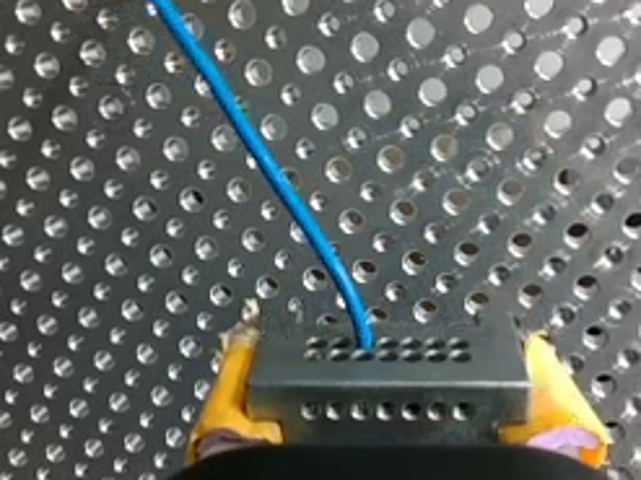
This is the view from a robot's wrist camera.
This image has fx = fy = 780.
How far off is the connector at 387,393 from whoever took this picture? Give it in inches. Maybe 4.4 in.
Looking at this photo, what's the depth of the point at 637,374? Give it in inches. It's about 11.2 in away.
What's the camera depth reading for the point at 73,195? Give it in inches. Around 12.7 in.
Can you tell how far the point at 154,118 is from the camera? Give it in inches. Close to 11.8 in.
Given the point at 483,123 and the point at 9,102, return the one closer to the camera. Looks like the point at 483,123.
